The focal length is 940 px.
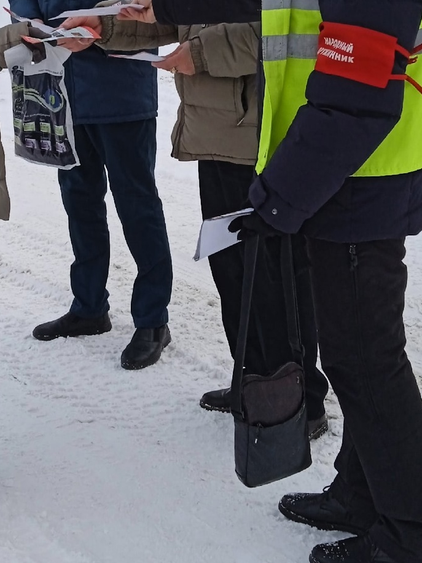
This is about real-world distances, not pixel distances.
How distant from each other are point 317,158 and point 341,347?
547mm

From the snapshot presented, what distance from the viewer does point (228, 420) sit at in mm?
3475

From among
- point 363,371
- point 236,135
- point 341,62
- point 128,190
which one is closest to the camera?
point 341,62

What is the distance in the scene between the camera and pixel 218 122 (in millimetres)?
3182

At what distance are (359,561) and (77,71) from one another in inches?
82.4

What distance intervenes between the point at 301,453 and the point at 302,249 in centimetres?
73

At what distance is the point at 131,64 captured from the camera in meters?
3.67

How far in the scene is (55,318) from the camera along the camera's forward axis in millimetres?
4186

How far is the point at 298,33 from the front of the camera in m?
2.23

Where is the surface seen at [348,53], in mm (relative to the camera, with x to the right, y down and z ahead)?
(298, -490, 2004)

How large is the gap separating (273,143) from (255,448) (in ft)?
2.56

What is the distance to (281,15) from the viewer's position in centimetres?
222

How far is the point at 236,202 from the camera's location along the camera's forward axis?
130 inches

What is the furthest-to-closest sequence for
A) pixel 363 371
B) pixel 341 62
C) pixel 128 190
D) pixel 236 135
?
pixel 128 190 > pixel 236 135 > pixel 363 371 > pixel 341 62

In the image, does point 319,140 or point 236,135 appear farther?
point 236,135

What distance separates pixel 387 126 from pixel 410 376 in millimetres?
704

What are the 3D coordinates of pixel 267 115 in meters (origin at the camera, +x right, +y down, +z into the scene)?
(0.14, -0.42, 2.35)

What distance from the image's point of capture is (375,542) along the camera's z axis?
263cm

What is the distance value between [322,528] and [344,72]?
1.44 m

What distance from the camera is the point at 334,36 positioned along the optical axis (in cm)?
202

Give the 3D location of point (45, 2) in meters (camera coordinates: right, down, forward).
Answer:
(-0.68, -1.13, 3.72)

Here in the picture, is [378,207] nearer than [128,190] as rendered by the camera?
Yes

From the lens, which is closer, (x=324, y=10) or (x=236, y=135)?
(x=324, y=10)
